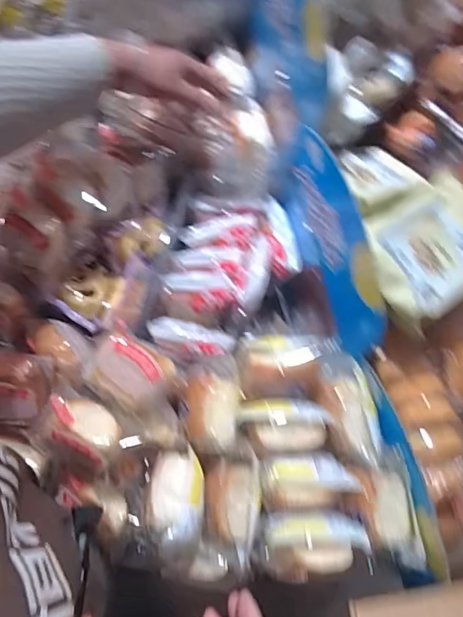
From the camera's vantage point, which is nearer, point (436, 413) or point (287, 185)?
point (436, 413)

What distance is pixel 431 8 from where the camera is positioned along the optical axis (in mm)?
633

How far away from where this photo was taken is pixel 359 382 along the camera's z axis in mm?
571

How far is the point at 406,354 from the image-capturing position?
626 mm

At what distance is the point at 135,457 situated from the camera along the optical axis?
58.3cm

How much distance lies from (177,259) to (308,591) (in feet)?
3.646

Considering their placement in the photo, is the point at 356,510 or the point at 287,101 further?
the point at 287,101

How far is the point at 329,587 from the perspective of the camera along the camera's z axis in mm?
1321

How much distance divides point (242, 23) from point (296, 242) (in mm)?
318

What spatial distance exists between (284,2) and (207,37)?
0.151 m

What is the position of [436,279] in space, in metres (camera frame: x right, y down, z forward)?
(0.223, -0.033, 0.555)

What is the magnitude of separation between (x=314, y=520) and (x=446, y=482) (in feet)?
0.541

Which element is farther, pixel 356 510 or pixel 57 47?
pixel 356 510

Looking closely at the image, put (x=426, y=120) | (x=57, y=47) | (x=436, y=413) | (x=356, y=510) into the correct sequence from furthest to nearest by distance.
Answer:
(x=426, y=120)
(x=436, y=413)
(x=356, y=510)
(x=57, y=47)

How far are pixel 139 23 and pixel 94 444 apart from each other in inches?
23.24

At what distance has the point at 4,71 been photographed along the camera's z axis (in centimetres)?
42.9

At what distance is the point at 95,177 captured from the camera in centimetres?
58.0

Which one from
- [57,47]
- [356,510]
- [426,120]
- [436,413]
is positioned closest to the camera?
[57,47]

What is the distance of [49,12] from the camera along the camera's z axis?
0.633 m

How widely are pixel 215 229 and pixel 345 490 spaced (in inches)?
14.69

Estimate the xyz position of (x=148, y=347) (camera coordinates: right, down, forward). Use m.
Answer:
(-0.097, 0.045, 0.552)

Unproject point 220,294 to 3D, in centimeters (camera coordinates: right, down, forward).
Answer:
(-1.7, -1.9, 64.6)

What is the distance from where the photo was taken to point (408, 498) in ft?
1.775
